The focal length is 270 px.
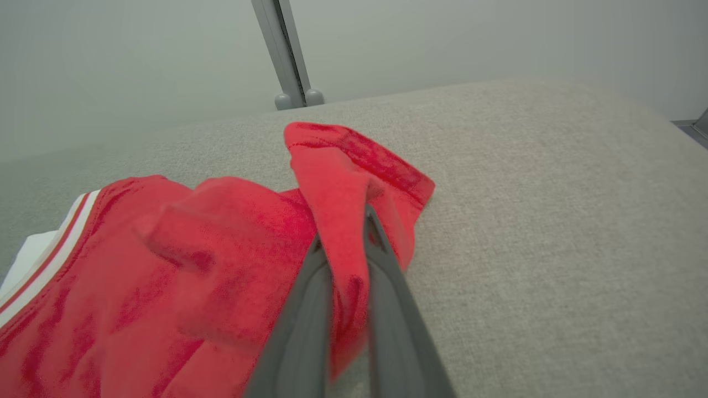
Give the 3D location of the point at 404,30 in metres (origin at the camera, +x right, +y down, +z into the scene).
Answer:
(0.094, -0.308, 0.498)

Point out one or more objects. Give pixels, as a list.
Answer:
- held garment (221, 249)

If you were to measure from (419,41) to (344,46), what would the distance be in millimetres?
145

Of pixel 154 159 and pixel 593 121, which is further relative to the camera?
pixel 154 159

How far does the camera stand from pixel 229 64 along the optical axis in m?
0.538

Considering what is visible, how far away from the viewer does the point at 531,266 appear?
160mm

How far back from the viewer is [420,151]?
238 mm

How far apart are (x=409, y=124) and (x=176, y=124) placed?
0.610 m

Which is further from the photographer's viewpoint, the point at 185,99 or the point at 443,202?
the point at 185,99

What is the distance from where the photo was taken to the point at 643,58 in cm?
52.6

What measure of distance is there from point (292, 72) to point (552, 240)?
0.551m

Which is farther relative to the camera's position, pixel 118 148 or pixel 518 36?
pixel 518 36

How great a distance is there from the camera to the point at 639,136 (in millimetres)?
226

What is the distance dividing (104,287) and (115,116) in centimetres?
65.3

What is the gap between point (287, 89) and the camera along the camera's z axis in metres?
0.586

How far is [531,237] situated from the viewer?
17.2 cm

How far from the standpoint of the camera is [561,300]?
146mm

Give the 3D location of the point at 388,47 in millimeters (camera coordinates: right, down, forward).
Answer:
(68, -288, 521)
